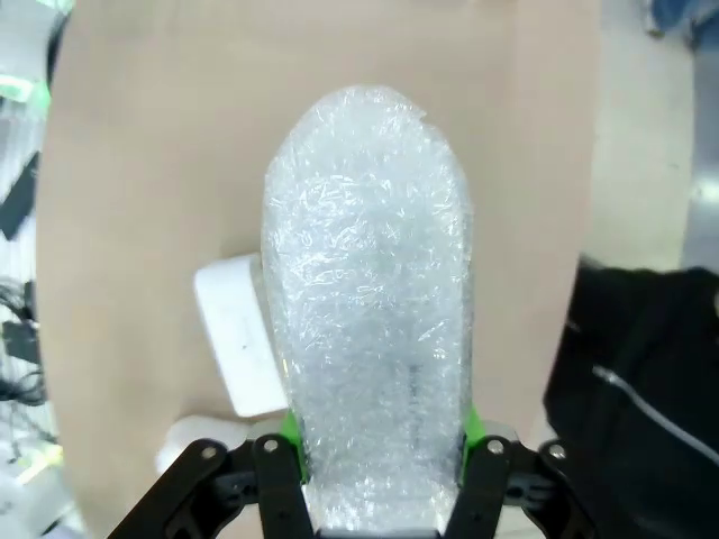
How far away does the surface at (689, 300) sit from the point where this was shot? 368 mm
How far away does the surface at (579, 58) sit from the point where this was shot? 338 mm
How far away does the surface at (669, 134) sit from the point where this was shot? 1222 mm
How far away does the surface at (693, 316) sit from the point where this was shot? 350 mm
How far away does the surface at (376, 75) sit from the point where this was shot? 344 mm
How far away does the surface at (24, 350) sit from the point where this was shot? 527 mm
